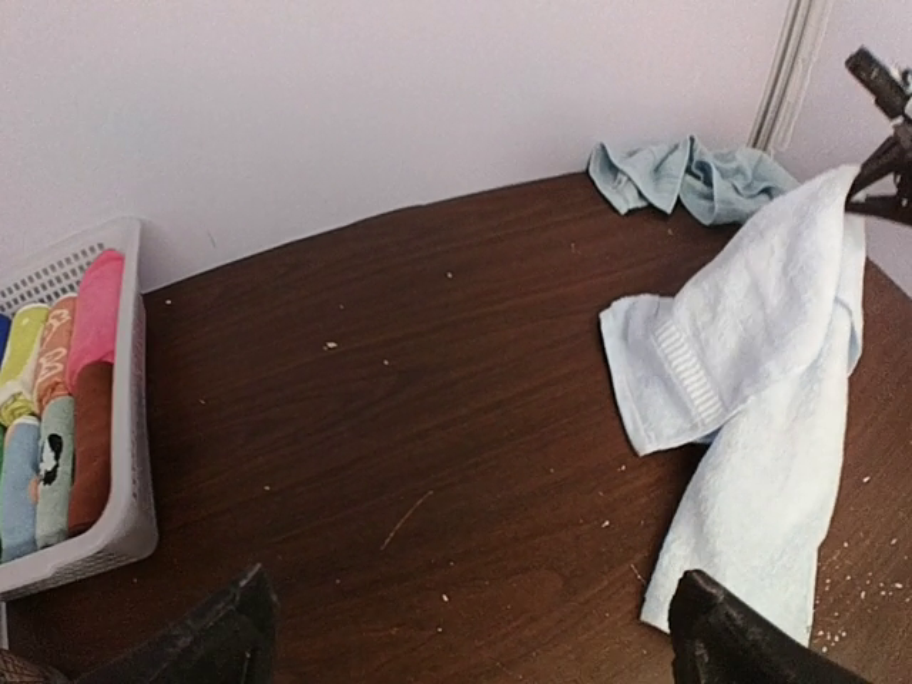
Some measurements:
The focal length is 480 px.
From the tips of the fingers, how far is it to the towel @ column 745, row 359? 31.0 cm, roughly.
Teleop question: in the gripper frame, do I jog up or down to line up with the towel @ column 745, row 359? You'd move down.
